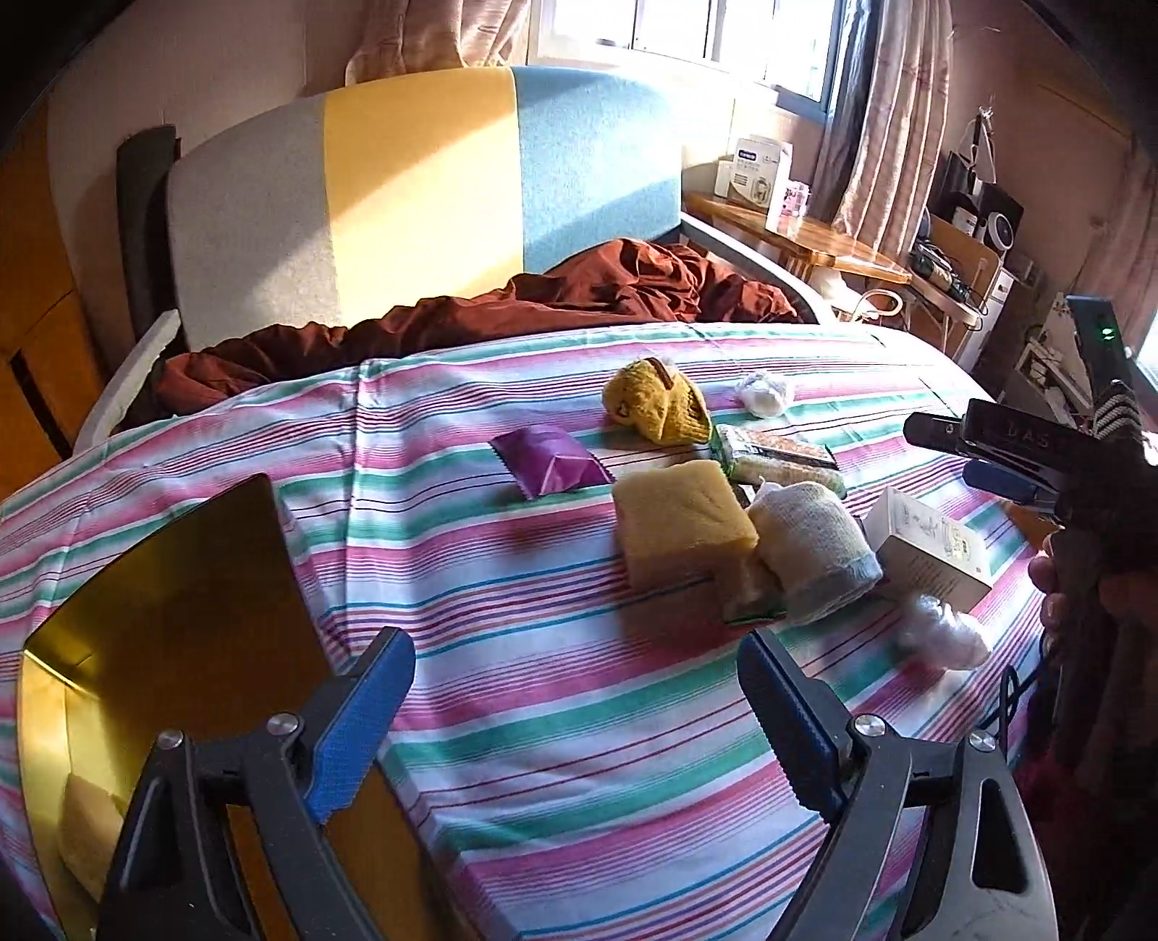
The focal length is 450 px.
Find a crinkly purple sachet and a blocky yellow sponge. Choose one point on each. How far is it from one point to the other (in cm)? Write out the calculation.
Crinkly purple sachet: at (549, 463), depth ≈ 25.0 cm
Blocky yellow sponge: at (680, 518), depth ≈ 21.3 cm
Offset across the image ≈ 7.2 cm
Depth offset = 25.0 − 21.3 = 3.7 cm
Straight-line distance = √(offset across the image² + depth offset²) = √(7.2² + 3.7²) = 8.1 cm
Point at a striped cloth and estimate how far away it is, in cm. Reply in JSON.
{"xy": [579, 724], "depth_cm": 18.7}
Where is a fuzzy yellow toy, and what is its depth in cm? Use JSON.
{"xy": [655, 402], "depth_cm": 29.2}
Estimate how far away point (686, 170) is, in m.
1.019
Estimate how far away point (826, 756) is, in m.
0.064
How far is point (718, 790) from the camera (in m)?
0.166
